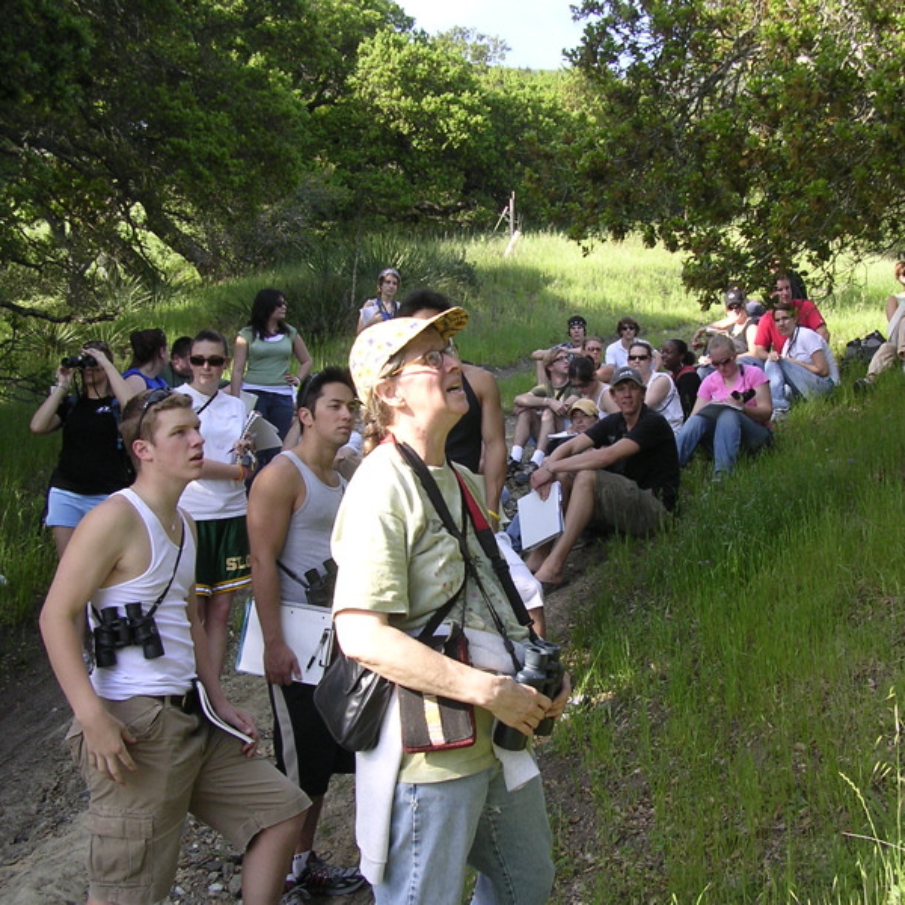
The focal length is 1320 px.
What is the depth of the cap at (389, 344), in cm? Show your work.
Edge pixels: (357, 394), (467, 312)
True size ≈ 26.5 cm
Apparent size = sqrt((467 - 357)^2 + (394 - 312)^2) = 137 px
Distance from the camera = focal length * true size / apparent size = 1320 * 26.5 / 137 = 255.3 cm
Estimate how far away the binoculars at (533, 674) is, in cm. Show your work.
Edge pixels: (546, 640), (518, 751)
True size ≈ 19.5 cm
Apparent size = sqrt((546 - 518)^2 + (751 - 640)^2) = 114 px
Distance from the camera = focal length * true size / apparent size = 1320 * 19.5 / 114 = 225.8 cm
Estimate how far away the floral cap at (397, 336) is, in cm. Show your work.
Edge pixels: (356, 391), (465, 309)
True size ≈ 26.2 cm
Apparent size = sqrt((465 - 356)^2 + (391 - 309)^2) = 136 px
Distance from the camera = focal length * true size / apparent size = 1320 * 26.2 / 136 = 254.3 cm
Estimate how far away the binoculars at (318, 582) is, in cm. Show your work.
Edge pixels: (329, 557), (325, 607)
True size ≈ 15.0 cm
Apparent size = sqrt((329 - 325)^2 + (607 - 557)^2) = 50 px
Distance from the camera = focal length * true size / apparent size = 1320 * 15.0 / 50 = 396.0 cm
